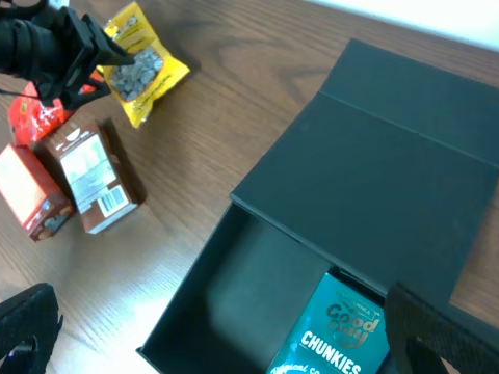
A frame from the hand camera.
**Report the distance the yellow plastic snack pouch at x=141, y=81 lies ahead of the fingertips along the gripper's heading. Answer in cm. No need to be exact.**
41 cm from the fingertips.

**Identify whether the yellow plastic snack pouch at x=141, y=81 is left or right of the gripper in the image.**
From what I can see, left.

